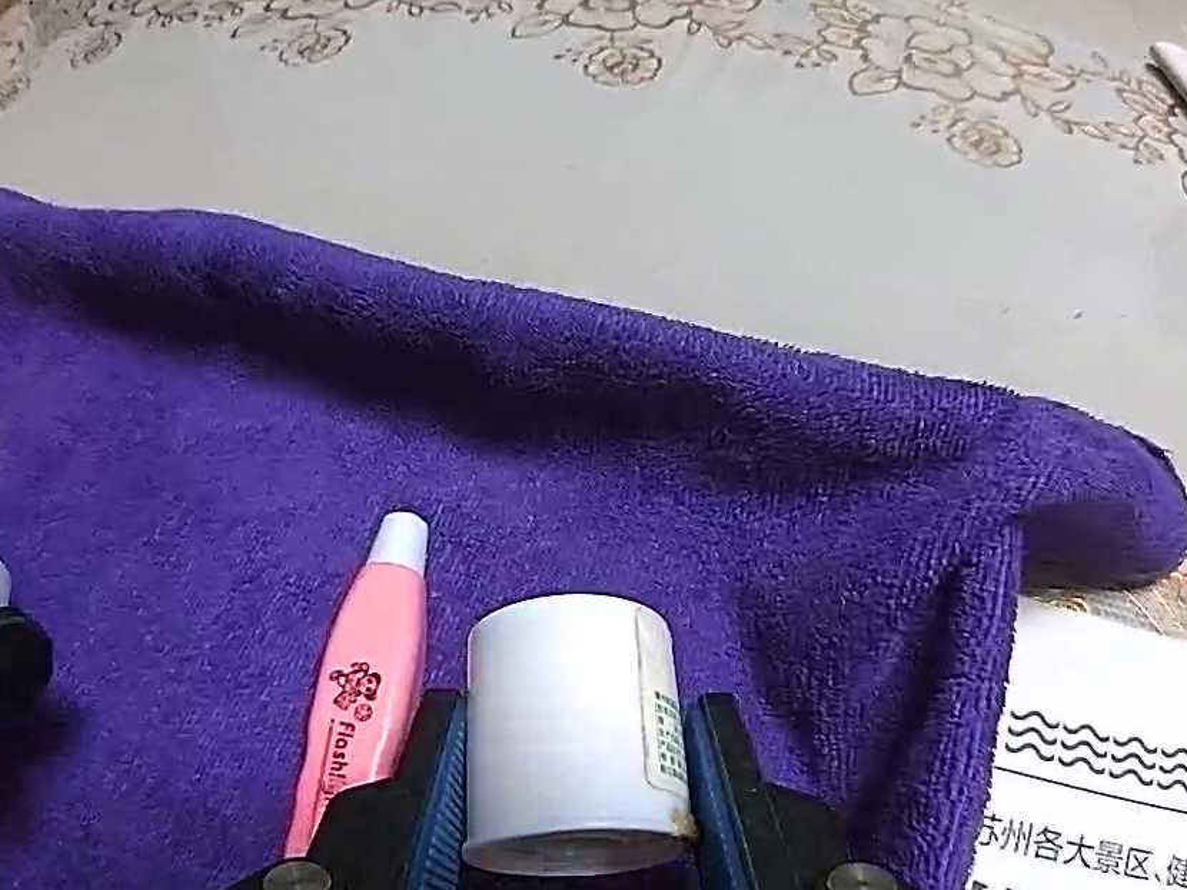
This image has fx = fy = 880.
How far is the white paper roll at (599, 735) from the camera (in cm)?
11.1
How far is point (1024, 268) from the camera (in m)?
0.197
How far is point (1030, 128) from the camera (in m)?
0.228
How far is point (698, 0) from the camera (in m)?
0.267
